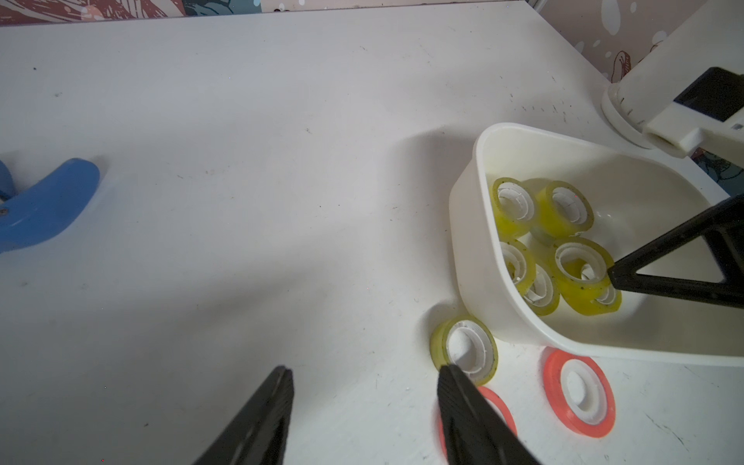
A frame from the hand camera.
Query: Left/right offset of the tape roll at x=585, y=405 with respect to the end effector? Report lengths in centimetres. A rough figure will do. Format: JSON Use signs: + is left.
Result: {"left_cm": -17}
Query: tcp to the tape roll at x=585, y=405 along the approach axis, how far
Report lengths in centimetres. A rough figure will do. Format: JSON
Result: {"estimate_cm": 6}
